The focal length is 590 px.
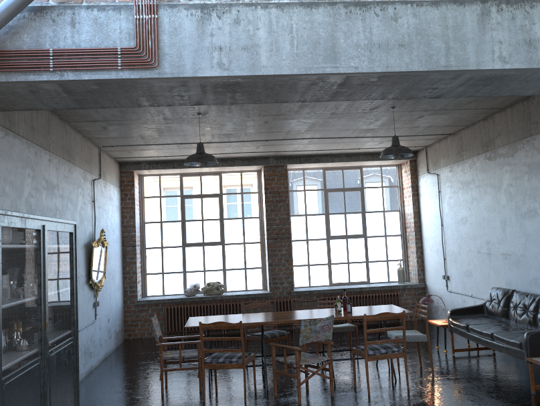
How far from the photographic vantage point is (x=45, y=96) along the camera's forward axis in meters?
5.64

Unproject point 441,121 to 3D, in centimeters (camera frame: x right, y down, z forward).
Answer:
(301, -143, 1033)

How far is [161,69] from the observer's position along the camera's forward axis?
5180 millimetres

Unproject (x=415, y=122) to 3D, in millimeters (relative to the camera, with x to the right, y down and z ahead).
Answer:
(2532, -1406, 10271)

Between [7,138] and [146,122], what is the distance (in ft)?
9.85

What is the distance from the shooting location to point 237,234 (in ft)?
46.7

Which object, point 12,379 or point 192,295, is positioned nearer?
point 12,379

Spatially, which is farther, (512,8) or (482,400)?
(482,400)

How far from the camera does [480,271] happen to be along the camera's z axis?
10633mm

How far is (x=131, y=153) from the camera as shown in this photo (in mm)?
12073

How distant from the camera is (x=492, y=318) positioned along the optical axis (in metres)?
9.29

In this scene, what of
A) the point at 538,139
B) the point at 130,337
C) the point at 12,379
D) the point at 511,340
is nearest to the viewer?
the point at 12,379

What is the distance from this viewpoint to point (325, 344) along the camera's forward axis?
11.1 metres

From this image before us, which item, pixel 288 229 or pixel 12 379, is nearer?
pixel 12 379

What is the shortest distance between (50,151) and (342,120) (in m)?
4.58

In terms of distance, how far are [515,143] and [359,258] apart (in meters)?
6.01

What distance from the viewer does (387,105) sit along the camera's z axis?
29.0 feet

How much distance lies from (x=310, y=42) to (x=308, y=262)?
31.0 ft

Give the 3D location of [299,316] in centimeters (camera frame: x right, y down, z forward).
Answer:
(41, 158, 834)

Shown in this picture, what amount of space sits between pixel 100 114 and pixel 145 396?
13.0ft

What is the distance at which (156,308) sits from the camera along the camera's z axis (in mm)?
13216

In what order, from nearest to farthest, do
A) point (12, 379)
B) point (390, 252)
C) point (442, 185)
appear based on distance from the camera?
1. point (12, 379)
2. point (442, 185)
3. point (390, 252)

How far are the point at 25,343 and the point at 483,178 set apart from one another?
7.96 meters
